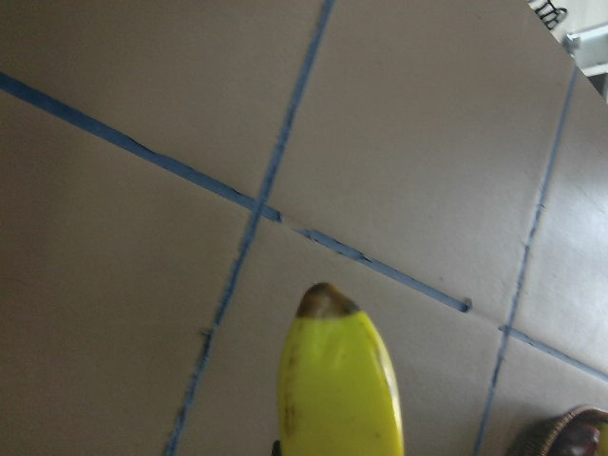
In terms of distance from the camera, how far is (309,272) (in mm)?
429

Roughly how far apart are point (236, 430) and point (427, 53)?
44.4 cm

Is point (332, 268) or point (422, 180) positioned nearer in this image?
point (332, 268)

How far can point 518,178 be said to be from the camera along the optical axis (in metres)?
0.620

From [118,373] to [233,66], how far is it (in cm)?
26.2

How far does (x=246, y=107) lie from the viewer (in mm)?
381

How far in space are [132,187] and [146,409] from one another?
6.87 inches

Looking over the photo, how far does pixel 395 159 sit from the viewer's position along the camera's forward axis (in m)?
0.489

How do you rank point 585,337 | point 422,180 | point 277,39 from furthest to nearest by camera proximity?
1. point 585,337
2. point 422,180
3. point 277,39

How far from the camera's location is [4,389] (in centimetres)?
29.4

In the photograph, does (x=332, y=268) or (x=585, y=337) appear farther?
(x=585, y=337)

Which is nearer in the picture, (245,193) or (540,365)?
(245,193)

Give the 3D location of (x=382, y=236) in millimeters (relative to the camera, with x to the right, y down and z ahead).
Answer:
(85, 6, 484)

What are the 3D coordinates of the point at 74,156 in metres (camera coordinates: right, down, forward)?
(-0.160, -0.052, 0.308)

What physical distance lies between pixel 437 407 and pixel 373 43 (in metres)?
0.436

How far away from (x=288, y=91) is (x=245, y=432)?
311 millimetres

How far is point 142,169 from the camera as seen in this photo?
13.16 inches

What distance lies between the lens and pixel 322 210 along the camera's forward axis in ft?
1.423

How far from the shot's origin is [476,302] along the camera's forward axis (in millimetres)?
584

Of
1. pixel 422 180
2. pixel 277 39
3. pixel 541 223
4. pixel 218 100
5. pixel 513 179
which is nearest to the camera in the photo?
pixel 218 100

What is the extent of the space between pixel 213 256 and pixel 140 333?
83mm

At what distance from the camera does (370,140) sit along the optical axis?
0.465 m

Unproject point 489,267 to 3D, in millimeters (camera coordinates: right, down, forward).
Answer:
(250, 50, 596)
